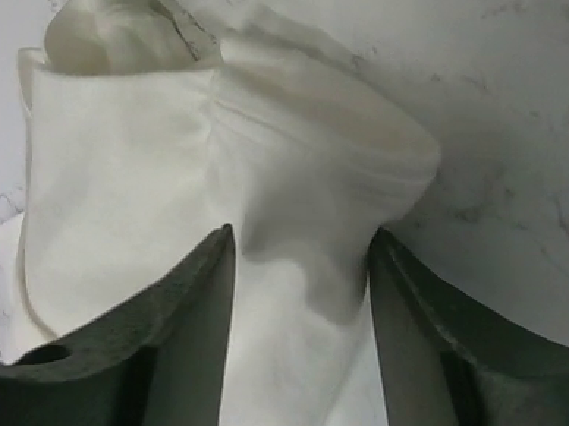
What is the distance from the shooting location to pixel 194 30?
7.65 inches

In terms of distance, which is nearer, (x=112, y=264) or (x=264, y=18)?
(x=264, y=18)

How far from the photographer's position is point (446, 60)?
0.128 m

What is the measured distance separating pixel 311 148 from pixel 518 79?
5.3 centimetres

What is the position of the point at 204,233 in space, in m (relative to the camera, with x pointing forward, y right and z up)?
(0.182, -0.025, -0.006)

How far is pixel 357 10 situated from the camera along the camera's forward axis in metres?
0.144

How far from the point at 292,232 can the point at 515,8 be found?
0.253ft

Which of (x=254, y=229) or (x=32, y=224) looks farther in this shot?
(x=32, y=224)

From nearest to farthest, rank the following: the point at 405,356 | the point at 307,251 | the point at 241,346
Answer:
1. the point at 405,356
2. the point at 307,251
3. the point at 241,346

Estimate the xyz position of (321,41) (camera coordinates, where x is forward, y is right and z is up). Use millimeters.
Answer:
(155, 10, 47)

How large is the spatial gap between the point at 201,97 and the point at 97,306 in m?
0.092

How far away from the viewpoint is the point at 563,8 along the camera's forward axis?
107mm

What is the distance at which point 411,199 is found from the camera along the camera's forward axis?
14.0cm

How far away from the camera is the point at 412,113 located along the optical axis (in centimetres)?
13.8

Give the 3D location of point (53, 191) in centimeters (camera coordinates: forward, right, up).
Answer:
(21.5, -8.5, 0.8)

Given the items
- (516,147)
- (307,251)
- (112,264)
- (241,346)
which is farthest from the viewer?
(112,264)

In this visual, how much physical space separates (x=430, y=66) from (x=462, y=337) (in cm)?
7.4

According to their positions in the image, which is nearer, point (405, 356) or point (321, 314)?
point (405, 356)

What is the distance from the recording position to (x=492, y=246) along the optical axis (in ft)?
0.422

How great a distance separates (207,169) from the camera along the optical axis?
0.571 feet

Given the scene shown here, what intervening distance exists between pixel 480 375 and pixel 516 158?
7.2 centimetres

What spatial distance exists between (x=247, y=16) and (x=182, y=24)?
34mm

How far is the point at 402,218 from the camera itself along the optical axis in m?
0.145
